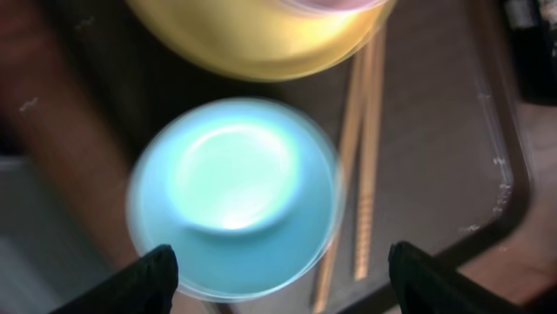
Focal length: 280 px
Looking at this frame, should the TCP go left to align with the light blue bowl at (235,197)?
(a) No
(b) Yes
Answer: (b) Yes
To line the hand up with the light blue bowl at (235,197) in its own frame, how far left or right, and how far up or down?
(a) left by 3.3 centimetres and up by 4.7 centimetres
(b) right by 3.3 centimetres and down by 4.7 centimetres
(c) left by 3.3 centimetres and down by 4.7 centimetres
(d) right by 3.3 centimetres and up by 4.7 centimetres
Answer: (c) left by 3.3 centimetres and down by 4.7 centimetres
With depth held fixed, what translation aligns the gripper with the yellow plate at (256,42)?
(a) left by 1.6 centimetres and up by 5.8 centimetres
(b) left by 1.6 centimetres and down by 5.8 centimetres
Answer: (a) left by 1.6 centimetres and up by 5.8 centimetres
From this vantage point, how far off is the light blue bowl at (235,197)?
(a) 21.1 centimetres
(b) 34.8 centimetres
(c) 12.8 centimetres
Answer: (a) 21.1 centimetres
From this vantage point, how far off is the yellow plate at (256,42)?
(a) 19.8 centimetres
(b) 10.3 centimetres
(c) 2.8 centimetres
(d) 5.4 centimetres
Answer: (a) 19.8 centimetres
